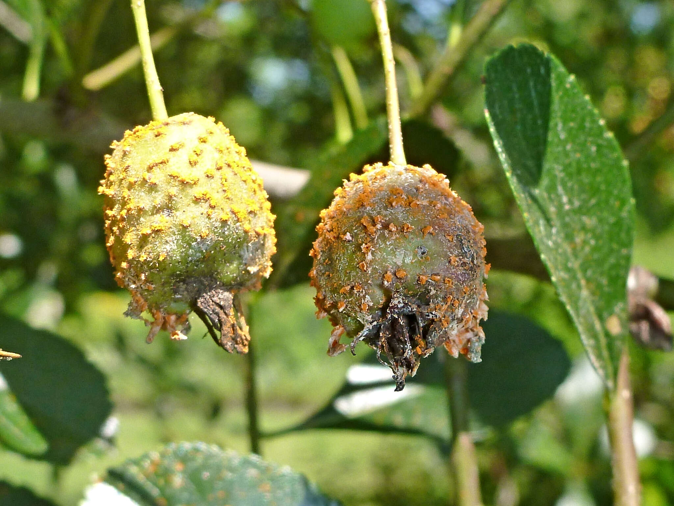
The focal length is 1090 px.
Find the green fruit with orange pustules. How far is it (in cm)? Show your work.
Position in the image: (401, 266)
Opposite edges: (373, 165), (425, 355)
Apparent span = √((425 − 373)² + (355 − 165)²) = 197 px
Physical span ≈ 1.4 cm
Distance = focal length × physical span / apparent span = 1090 × 1.4 / 197 = 7.7 cm
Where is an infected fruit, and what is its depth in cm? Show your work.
Position in the image: (187, 226)
Opposite edges: (165, 121), (223, 347)
Apparent span = √((223 − 165)² + (347 − 121)²) = 233 px
Physical span ≈ 1.7 cm
Distance = focal length × physical span / apparent span = 1090 × 1.7 / 233 = 8.0 cm
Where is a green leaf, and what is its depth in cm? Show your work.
Position in the image: (566, 190)
Opposite edges: (520, 47), (612, 387)
Apparent span = √((612 − 520)² + (387 − 47)²) = 352 px
Physical span ≈ 2.9 cm
Distance = focal length × physical span / apparent span = 1090 × 2.9 / 352 = 9.0 cm
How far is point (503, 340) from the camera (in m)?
0.13
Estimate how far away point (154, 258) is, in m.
0.08
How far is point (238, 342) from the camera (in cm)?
8.2
